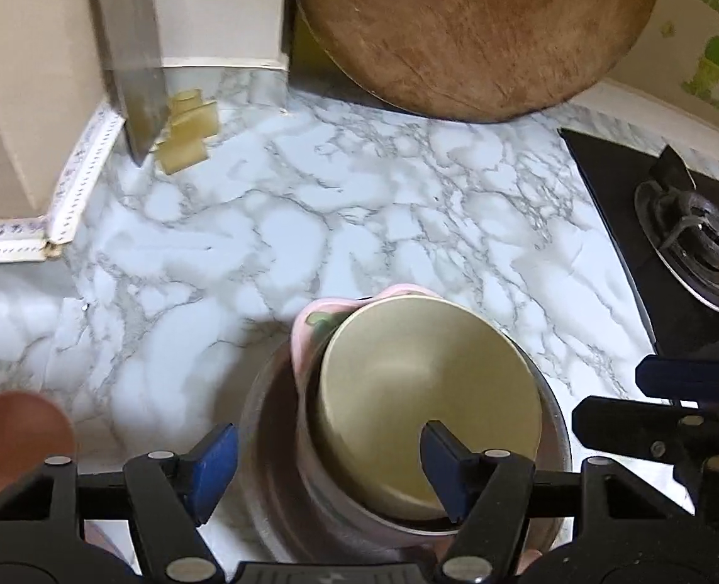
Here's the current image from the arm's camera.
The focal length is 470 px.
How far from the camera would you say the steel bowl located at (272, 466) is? Approximately 232 millimetres.
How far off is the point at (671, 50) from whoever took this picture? It's about 546 millimetres away.
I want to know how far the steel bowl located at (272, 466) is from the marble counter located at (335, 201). It comes to 251 millimetres.
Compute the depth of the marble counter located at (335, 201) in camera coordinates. The camera is 414 millimetres from the marble counter located at (335, 201).
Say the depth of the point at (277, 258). Estimated at 367 millimetres.
